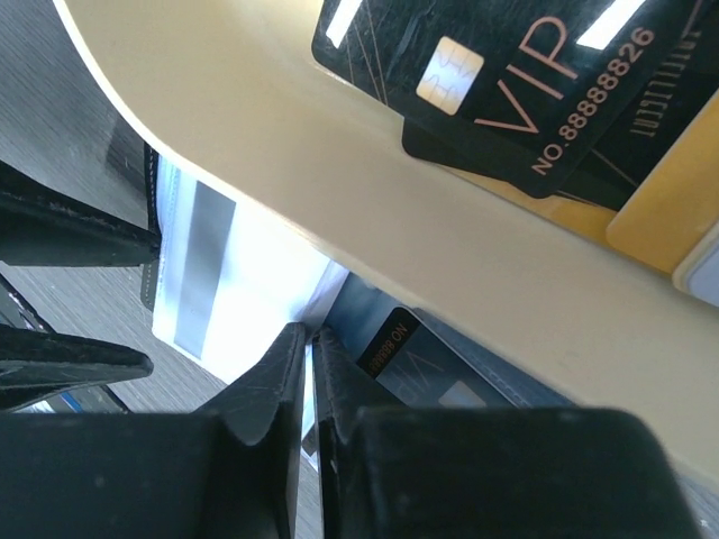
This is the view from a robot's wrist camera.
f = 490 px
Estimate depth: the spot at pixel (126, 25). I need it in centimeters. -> 8.2 centimeters
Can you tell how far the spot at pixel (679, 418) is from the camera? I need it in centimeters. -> 6.7 centimeters
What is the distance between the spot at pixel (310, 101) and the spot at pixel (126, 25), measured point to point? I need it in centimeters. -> 3.6 centimeters
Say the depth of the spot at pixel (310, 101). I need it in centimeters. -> 9.8 centimeters
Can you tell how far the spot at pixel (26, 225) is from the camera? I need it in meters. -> 0.139 meters
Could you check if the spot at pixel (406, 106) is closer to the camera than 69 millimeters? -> No
